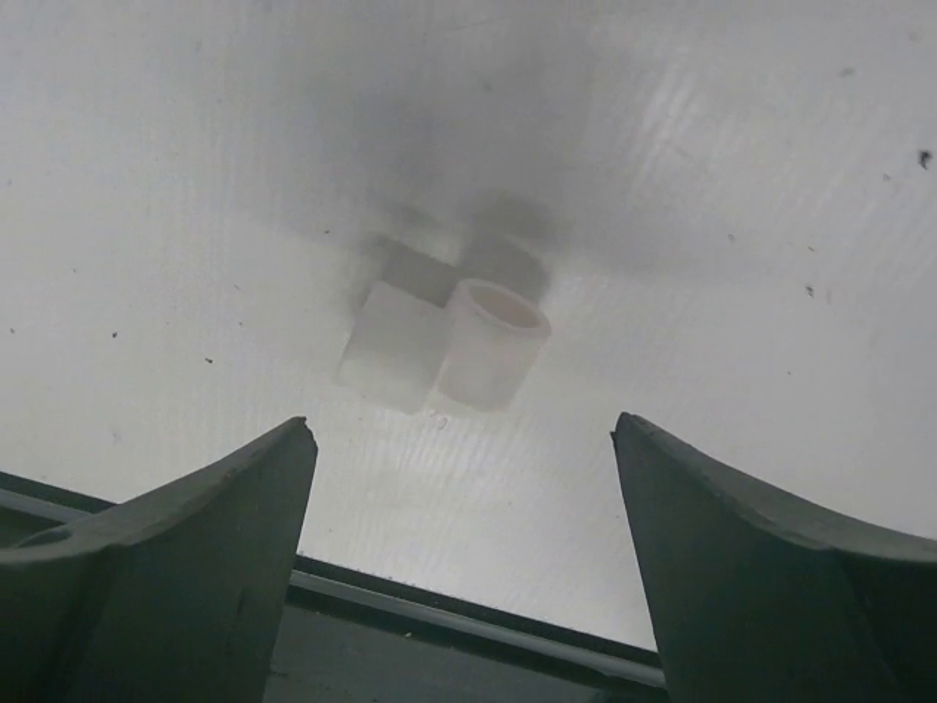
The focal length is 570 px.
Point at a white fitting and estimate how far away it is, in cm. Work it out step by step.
Location: (499, 330)
Edges: (457, 401), (512, 291)
Size in the image = √((512 - 457)² + (401 - 291)²) = 123 px
Physical size ≈ 4.1 cm
Distance = focal length × physical size / size in the image = 570 × 4.1 / 123 = 19.0 cm
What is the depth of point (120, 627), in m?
0.066
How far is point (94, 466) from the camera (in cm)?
25.6
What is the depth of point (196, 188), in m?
0.185
